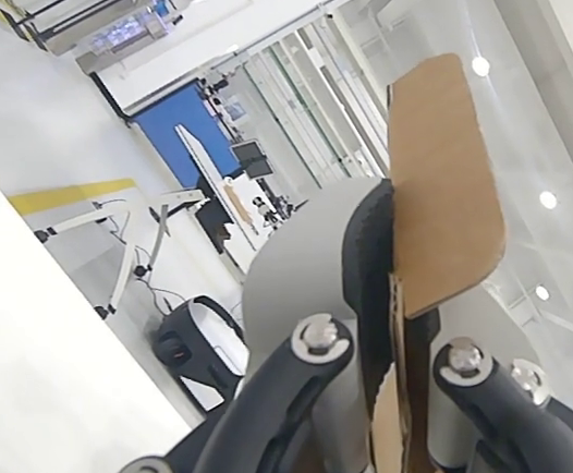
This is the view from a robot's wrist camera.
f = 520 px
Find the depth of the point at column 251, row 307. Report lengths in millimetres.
Roughly 114 millimetres from the viewpoint.
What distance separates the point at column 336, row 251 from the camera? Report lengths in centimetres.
The point at column 336, row 251 sits about 11.4 centimetres away.
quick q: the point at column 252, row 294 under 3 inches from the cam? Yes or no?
no
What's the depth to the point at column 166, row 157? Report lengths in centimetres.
Looks like 556.9 centimetres.
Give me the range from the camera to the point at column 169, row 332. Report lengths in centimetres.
265.5 centimetres, roughly.
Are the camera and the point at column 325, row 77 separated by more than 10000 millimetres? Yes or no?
no
